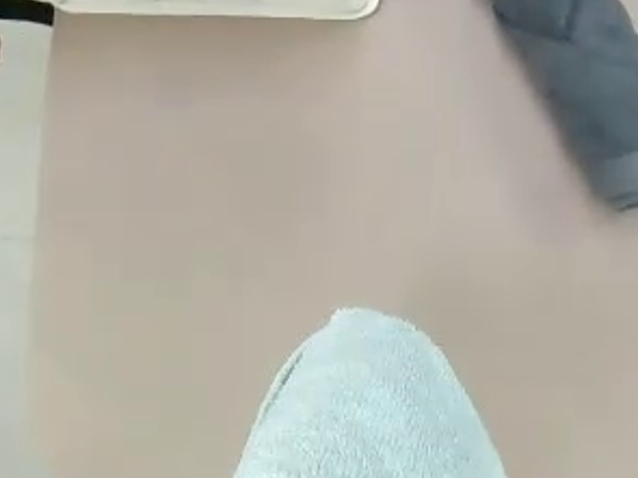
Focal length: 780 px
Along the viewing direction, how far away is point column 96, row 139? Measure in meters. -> approx. 0.625 m
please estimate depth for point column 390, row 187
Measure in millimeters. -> approx. 558 mm
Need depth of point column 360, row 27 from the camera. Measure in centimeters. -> approx. 55.4 cm
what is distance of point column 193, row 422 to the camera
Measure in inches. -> approx. 24.5 in
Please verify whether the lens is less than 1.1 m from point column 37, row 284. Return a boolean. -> true
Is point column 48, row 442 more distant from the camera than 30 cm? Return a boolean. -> true
